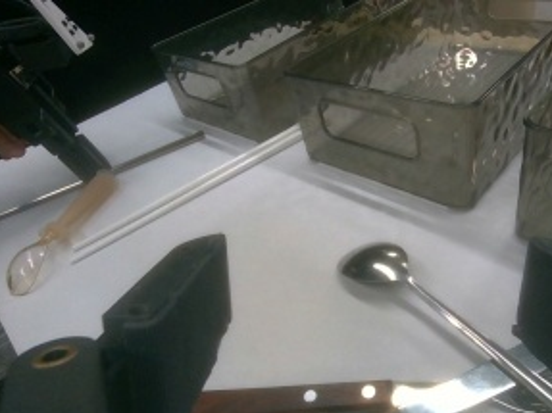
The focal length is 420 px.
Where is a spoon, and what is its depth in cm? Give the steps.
Location: (25, 264)
Endpoints: (10, 288), (107, 172)
Size in the image = √((107 - 10)² + (288 - 172)²) = 151 px
True size ≈ 12.4 cm
Depth = focal length · true size / size in the image = 420 · 12.4 / 151 = 34.5 cm
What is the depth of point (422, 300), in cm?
23.1
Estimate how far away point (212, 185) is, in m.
0.36
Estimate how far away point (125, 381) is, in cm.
6.6
